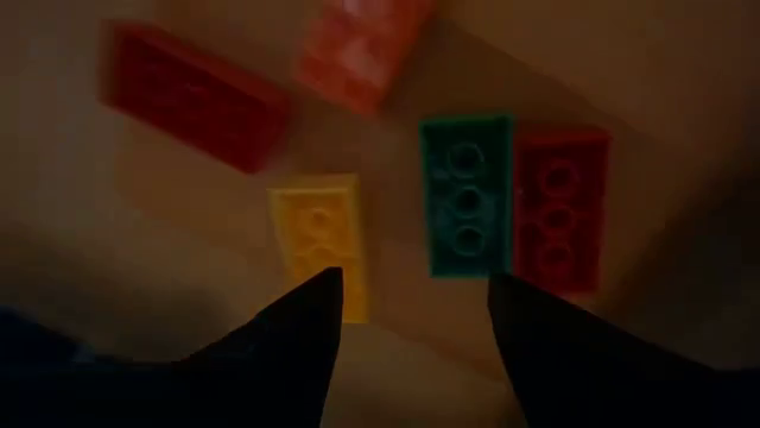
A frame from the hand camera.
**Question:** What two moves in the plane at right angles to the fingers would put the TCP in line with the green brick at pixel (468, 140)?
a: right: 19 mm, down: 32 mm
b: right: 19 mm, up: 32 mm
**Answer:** b: right: 19 mm, up: 32 mm

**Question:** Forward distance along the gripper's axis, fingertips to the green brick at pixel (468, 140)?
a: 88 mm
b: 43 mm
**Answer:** b: 43 mm

